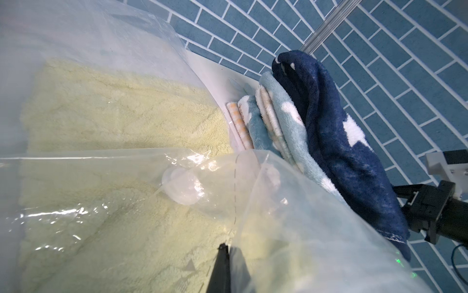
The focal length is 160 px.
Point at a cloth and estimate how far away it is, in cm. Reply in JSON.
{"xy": [340, 150], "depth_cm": 25.5}
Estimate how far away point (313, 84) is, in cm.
27.4
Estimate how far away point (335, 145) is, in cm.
25.7
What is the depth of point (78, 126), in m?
0.164
